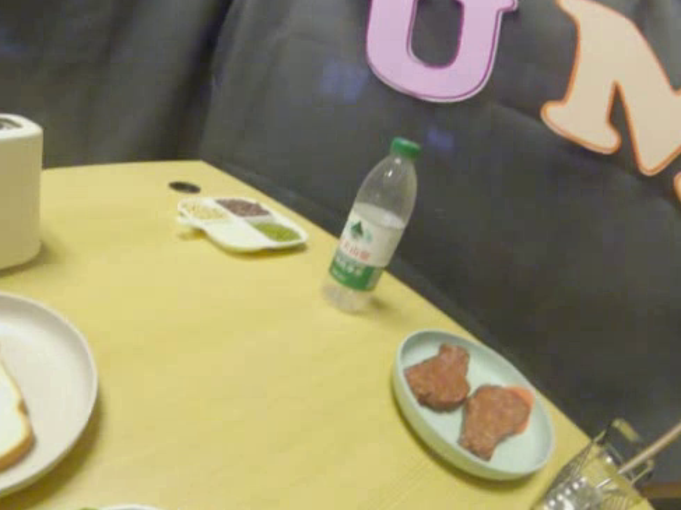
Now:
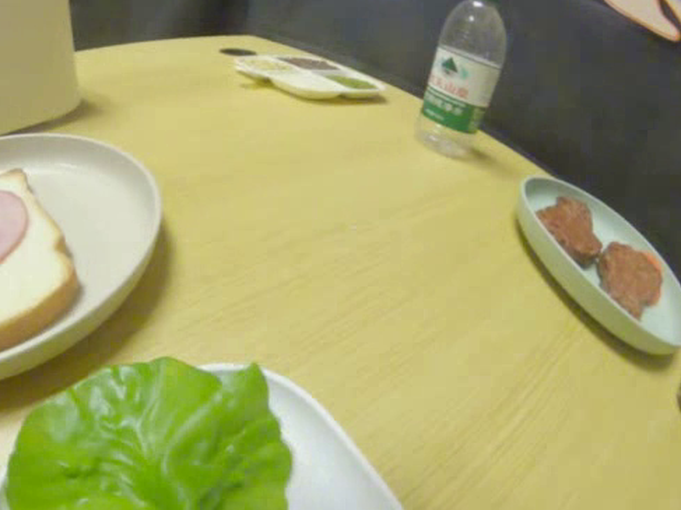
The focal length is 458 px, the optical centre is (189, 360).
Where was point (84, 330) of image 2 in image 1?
[39, 475]
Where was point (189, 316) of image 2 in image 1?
[115, 464]
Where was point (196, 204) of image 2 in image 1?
[125, 366]
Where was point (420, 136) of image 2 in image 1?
[326, 291]
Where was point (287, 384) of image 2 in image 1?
out of view
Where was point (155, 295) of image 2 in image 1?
[90, 447]
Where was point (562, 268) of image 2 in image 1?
[418, 421]
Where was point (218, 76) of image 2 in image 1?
[162, 221]
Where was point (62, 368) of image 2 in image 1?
[19, 496]
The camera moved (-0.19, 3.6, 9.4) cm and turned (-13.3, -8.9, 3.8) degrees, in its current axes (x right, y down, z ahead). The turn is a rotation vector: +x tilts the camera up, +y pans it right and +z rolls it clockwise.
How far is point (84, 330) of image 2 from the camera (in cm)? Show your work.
Match in image 1: (39, 475)
Lens distortion: too large to triangulate
Estimated depth ≈ 18.7 cm
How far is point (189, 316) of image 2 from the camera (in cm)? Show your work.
Match in image 1: (115, 464)
Lens distortion: too large to triangulate
Estimated depth ≈ 22.8 cm
